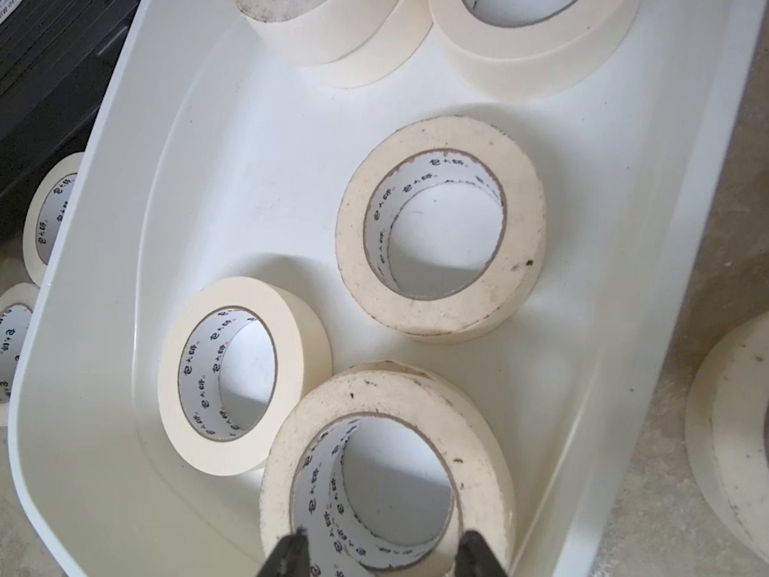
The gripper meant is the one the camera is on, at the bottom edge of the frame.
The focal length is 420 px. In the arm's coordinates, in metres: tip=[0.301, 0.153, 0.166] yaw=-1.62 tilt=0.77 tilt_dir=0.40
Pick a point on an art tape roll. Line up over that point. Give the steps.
Art tape roll: at (222, 446)
Going straight down, the gripper lands at: (456, 497)
Gap right in the image ~ -0.153 m
Gap up in the image ~ 0.011 m
Image right, in the arm's axes = (cos(yaw), sin(yaw)) = (cos(-1.62), sin(-1.62)) = (-0.049, -0.999)
Image up, in the arm's axes = (-sin(yaw), cos(yaw)) = (0.999, -0.049)
Move = gap right * image right + gap up * image up = -0.153 * (-0.049, -0.999) + 0.011 * (0.999, -0.049) = (0.018, 0.152) m
Target = tip + move = (0.301, 0.153) + (0.018, 0.152) = (0.319, 0.305) m
Length of the move = sqrt(0.018**2 + 0.152**2) = 0.153 m
Lined up before moving (within 0.02 m)? 0.153 >= 0.02, so no
